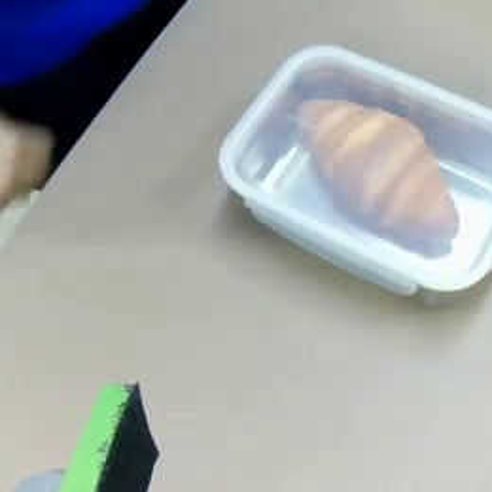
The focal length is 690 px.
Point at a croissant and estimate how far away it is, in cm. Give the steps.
Location: (377, 165)
Edges: (333, 199), (431, 150)
Apparent size = sqrt((431 - 333)^2 + (199 - 150)^2) = 110 px
Actual size: about 7.6 cm
Distance = focal length * actual size / apparent size = 690 * 7.6 / 110 = 47.7 cm
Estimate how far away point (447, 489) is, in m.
0.385
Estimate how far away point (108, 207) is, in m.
0.501
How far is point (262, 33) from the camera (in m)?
0.577
